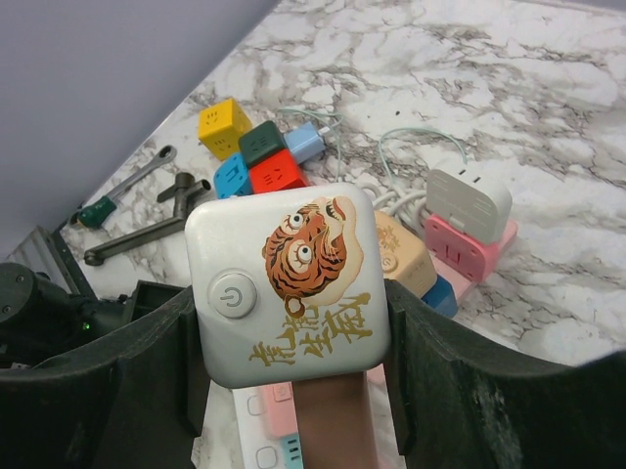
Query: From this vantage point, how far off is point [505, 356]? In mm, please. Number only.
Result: 74
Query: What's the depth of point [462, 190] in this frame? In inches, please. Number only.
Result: 11.0
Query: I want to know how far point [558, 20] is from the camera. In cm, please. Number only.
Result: 48.0
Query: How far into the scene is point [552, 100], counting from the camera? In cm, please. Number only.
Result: 43.5
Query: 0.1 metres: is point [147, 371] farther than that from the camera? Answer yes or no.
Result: no
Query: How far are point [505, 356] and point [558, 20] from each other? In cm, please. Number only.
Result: 57.2
